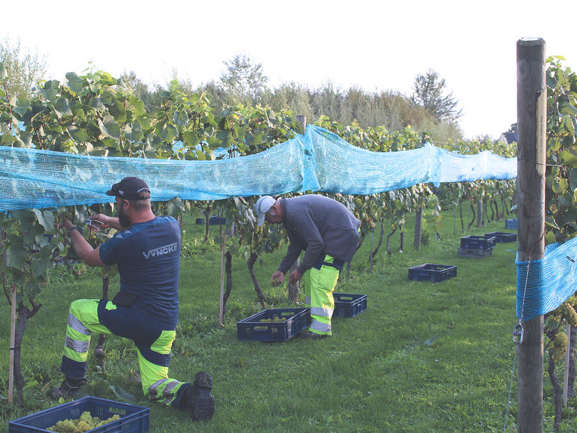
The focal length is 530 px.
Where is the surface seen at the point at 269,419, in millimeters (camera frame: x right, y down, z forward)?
(-132, 1419, 3728)

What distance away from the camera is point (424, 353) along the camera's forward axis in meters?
5.04

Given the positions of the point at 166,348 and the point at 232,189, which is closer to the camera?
the point at 166,348

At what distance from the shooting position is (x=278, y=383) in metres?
4.38

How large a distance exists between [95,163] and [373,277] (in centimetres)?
594

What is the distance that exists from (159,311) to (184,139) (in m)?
2.21

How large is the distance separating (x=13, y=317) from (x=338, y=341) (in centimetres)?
303

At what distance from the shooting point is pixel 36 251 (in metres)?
3.77

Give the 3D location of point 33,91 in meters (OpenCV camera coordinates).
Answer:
(-1.89, -0.93, 3.93)

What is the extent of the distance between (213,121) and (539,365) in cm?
388

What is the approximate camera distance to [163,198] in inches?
172

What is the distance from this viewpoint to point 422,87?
54040mm

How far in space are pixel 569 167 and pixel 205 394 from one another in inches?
115

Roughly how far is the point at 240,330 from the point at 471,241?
6559mm

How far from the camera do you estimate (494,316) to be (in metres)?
6.27

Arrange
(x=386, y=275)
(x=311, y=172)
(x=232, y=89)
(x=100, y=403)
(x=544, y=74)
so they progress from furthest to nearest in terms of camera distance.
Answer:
1. (x=232, y=89)
2. (x=386, y=275)
3. (x=311, y=172)
4. (x=100, y=403)
5. (x=544, y=74)

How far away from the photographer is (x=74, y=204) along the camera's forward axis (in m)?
3.68

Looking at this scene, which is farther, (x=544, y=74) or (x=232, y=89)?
(x=232, y=89)

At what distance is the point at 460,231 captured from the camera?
14816 mm

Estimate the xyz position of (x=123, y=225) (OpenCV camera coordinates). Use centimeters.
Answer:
(-112, 6, 360)

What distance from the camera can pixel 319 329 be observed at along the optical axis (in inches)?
217

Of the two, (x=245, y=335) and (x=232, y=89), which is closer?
(x=245, y=335)

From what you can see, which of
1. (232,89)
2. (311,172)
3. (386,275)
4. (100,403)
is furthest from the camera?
(232,89)
